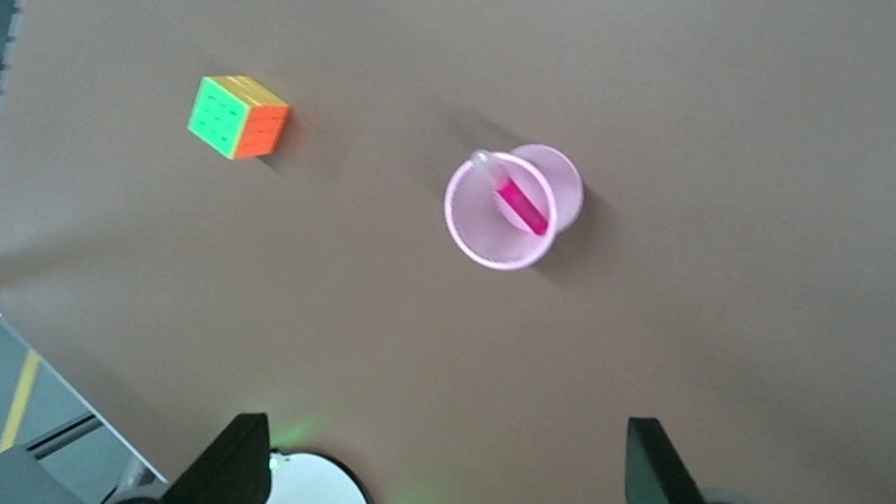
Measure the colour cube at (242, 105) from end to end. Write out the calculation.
Real size ~ 8.6 cm
Endpoints: (221, 154), (254, 79)
Size in the image = sqrt((254 - 221)**2 + (154 - 79)**2) = 82 px
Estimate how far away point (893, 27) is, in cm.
42.5
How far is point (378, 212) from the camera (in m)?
0.615
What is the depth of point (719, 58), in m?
0.470
